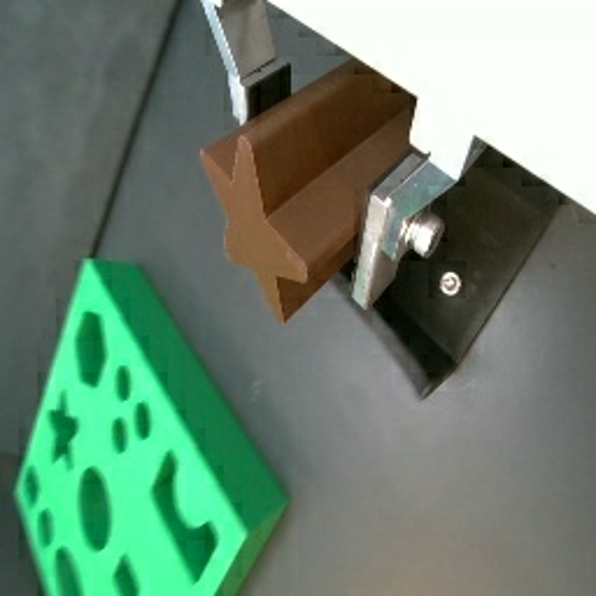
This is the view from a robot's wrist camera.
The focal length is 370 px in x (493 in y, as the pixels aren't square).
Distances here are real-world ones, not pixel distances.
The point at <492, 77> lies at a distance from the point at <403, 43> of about 2 centimetres.
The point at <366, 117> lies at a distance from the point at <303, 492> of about 19 centimetres.
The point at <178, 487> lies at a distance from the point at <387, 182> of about 22 centimetres.
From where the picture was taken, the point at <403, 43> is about 7 centimetres away.
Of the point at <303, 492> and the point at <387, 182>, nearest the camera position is the point at <387, 182>.
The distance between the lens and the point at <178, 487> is 25 centimetres.
